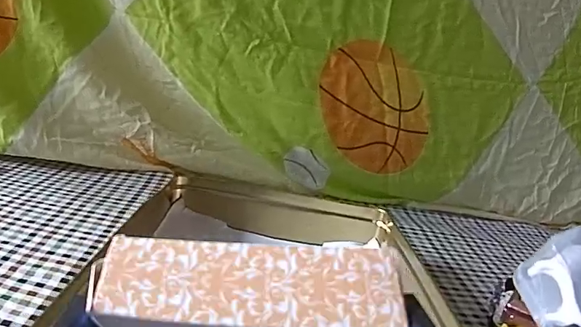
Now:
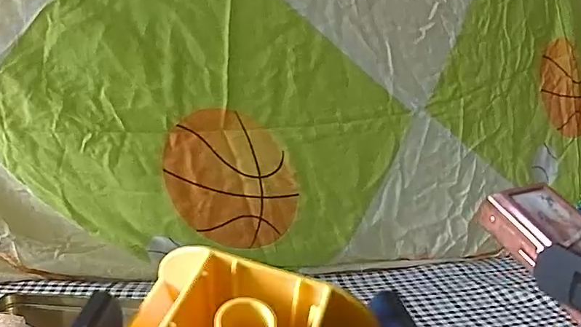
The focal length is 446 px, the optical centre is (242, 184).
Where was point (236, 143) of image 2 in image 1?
[386, 76]
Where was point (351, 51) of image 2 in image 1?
[489, 19]
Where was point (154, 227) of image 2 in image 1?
[300, 137]
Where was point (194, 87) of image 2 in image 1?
[359, 17]
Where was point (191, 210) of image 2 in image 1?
[337, 128]
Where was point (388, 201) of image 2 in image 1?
[495, 156]
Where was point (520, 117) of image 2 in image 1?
out of view
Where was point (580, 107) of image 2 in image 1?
out of view
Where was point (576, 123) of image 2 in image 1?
out of view
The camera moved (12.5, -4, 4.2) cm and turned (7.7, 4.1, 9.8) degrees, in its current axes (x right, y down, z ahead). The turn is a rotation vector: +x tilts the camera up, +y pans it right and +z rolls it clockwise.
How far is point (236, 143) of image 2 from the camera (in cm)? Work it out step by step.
Same point in image 1: (386, 76)
Lens distortion: too large to triangulate
Depth by eye ≈ 49.4 cm
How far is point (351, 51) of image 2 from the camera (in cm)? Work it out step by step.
Same point in image 1: (489, 19)
Lens distortion: too large to triangulate
Depth by eye ≈ 50.5 cm
